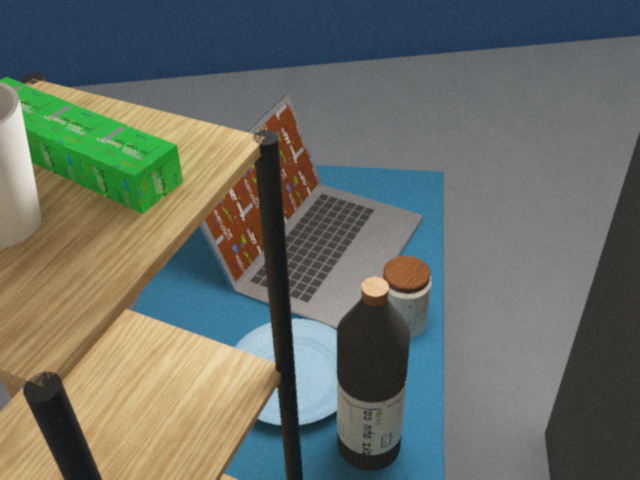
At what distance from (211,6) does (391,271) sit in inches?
100.07

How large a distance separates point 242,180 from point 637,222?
2.388 ft

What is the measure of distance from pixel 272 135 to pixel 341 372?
0.404 m

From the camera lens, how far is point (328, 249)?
4.326ft

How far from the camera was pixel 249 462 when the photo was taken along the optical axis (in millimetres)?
1024

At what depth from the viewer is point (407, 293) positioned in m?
1.109

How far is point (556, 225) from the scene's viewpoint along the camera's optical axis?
2.706 m

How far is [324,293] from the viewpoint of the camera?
1241mm

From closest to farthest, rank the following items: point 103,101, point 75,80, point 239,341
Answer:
point 103,101 → point 239,341 → point 75,80

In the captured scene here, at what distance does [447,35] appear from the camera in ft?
11.831

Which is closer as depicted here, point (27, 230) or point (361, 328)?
point (27, 230)

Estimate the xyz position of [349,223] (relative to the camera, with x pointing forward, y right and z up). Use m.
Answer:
(1.371, 0.054, 0.030)

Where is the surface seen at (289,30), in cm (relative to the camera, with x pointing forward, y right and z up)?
(347.4, -14.2, 97.3)

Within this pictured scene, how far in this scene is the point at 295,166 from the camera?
4.536 feet

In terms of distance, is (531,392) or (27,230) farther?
(531,392)

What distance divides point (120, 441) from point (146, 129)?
12.09 inches

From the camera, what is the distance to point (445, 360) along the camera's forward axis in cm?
226.1
